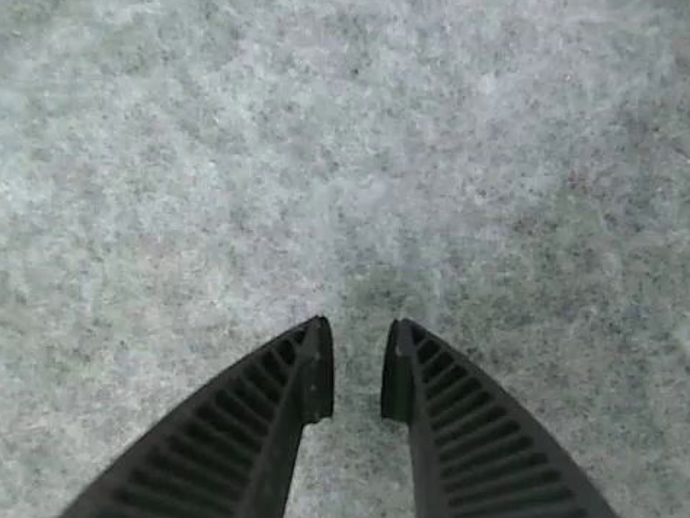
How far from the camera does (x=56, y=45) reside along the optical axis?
147mm

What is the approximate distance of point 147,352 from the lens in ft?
0.466

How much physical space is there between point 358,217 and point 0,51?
0.087m

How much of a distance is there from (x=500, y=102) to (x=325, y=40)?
41 mm

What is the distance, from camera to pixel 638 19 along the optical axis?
5.53 inches

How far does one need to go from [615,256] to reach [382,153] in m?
0.055

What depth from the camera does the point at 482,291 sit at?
139mm

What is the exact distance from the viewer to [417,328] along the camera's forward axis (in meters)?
0.123

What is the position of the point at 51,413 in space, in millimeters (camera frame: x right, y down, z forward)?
(-61, 32, 143)

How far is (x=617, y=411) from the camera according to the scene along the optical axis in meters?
0.136

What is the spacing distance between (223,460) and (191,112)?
0.081 metres

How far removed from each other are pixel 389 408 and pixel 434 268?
3.3 centimetres

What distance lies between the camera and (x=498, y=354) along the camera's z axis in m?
0.138

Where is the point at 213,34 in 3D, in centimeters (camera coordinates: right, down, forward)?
(-2.9, -5.0, 14.5)

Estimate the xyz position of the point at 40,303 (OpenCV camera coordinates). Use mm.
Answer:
(-64, 9, 144)

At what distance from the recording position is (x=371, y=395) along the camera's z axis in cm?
13.9

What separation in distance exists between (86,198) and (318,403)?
6.9 centimetres

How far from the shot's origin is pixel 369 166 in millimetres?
142
